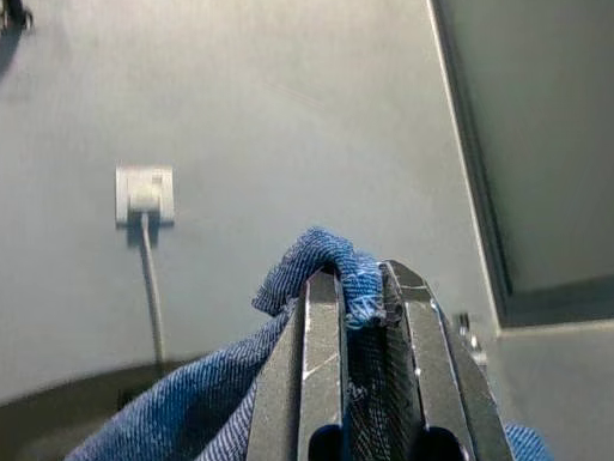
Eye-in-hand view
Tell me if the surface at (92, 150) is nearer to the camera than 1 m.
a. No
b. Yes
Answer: b.
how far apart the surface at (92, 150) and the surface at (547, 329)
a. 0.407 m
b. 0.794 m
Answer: b.
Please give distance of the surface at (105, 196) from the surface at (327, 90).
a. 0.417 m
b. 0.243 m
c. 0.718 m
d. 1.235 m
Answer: a.
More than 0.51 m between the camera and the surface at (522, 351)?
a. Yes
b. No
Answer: a.
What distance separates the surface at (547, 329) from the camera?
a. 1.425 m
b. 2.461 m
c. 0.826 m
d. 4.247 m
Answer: c.
